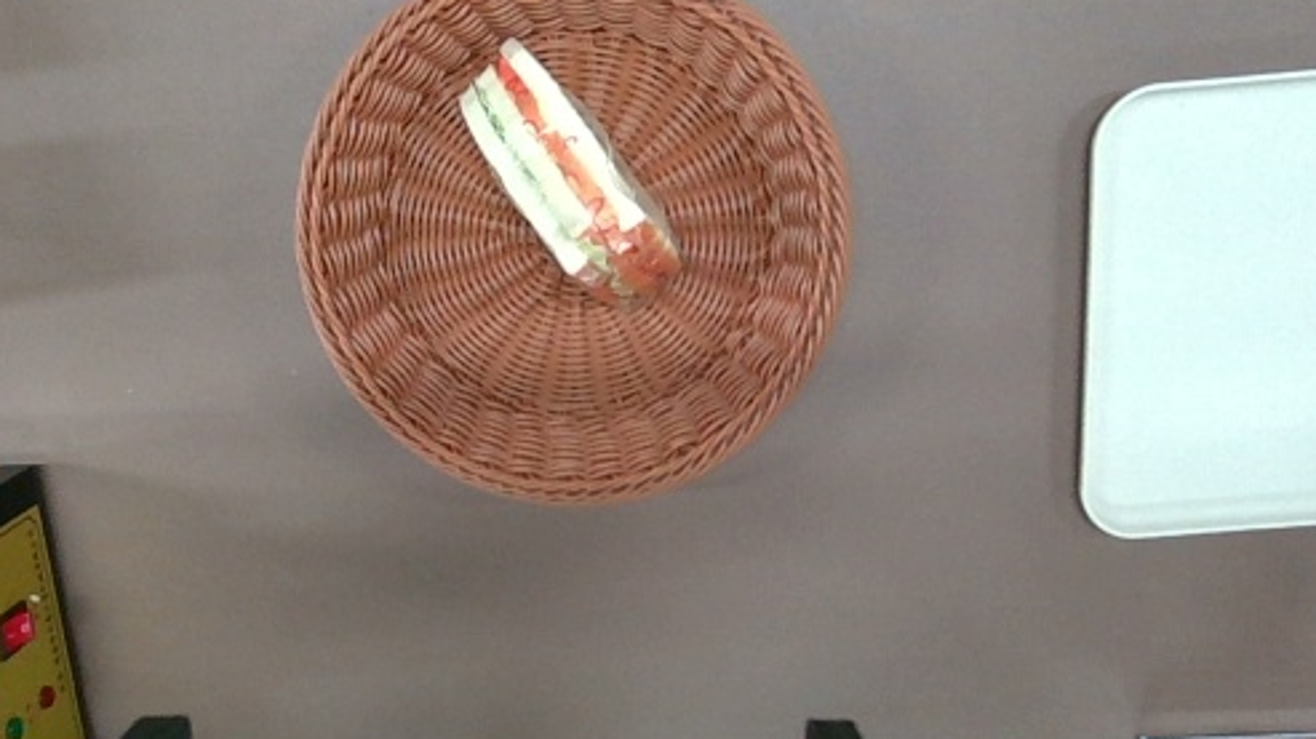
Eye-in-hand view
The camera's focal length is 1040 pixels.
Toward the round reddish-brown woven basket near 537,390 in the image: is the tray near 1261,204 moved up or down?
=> Down.
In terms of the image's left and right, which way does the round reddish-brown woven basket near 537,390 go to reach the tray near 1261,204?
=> Right.
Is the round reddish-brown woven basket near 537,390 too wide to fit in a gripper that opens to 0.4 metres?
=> No.
